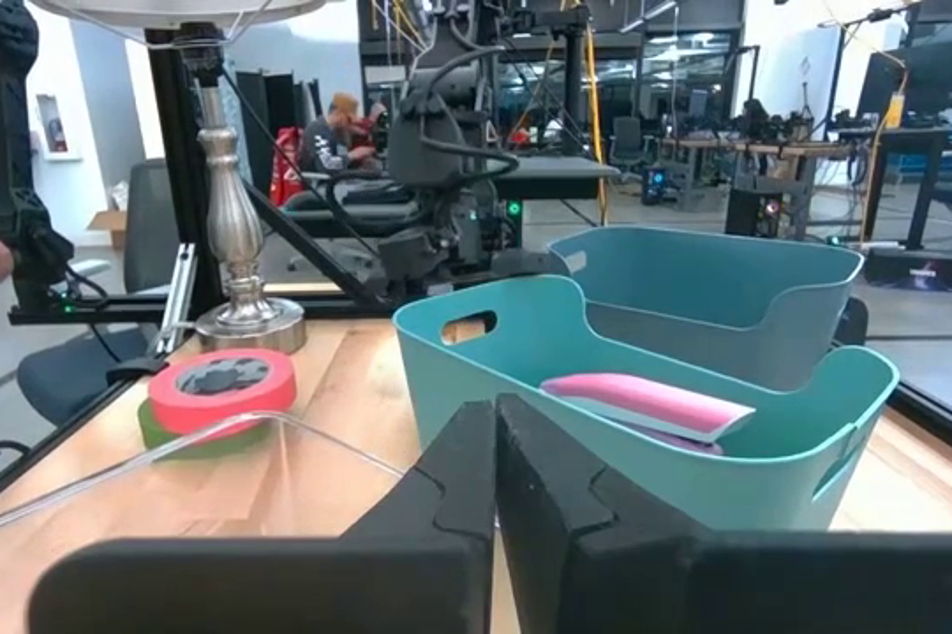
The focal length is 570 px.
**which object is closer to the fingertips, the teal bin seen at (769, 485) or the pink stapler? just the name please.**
The teal bin.

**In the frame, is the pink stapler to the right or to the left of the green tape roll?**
Right.

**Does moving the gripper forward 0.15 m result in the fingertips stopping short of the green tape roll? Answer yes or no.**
Yes.

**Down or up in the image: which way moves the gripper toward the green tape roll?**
Down.

